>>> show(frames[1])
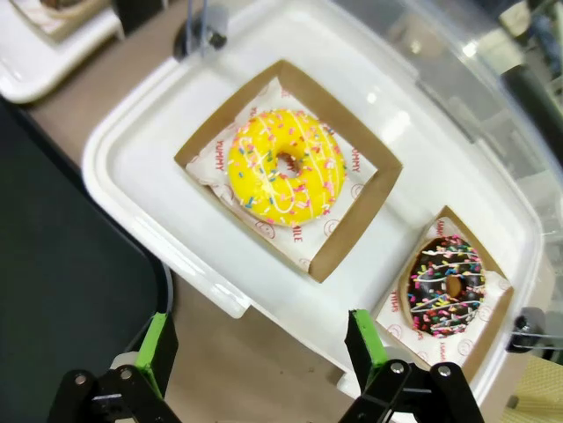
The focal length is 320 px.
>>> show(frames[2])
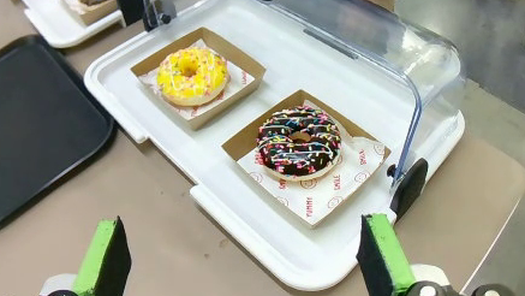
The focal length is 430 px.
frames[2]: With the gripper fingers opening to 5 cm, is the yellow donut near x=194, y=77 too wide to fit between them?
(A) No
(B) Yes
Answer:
B
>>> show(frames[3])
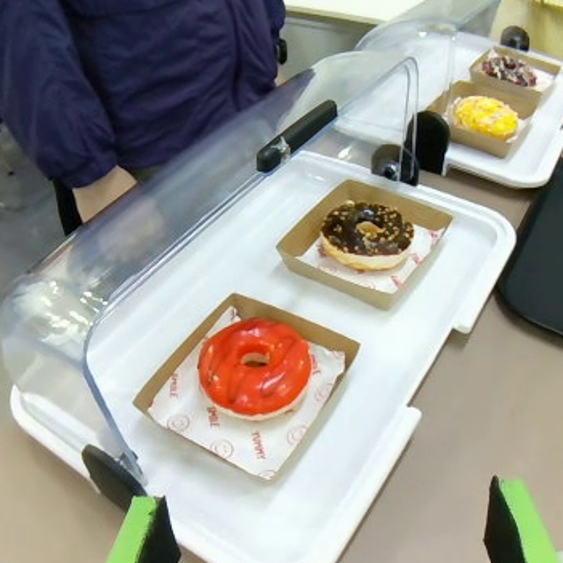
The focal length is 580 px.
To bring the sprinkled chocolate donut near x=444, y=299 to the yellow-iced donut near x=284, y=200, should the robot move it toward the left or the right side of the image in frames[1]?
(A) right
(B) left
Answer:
B
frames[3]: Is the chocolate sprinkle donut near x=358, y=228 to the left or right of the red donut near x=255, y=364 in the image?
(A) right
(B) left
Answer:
A
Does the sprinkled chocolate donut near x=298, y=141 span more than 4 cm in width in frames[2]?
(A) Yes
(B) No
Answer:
A
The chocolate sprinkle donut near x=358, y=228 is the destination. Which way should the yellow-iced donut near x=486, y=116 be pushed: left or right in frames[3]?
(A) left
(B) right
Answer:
A
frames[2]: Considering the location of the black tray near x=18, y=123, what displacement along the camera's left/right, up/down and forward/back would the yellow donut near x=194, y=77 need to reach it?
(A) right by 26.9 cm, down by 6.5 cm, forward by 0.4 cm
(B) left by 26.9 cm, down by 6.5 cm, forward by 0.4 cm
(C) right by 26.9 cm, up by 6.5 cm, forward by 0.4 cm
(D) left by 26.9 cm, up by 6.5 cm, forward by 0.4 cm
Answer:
B
